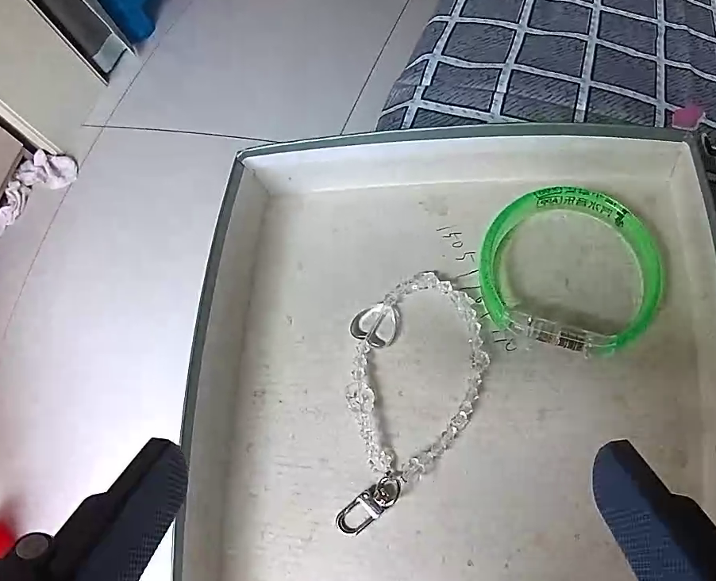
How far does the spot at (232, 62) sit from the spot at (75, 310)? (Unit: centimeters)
Roughly 70.9 cm
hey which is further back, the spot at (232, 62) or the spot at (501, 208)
The spot at (232, 62)
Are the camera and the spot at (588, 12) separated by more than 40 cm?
No
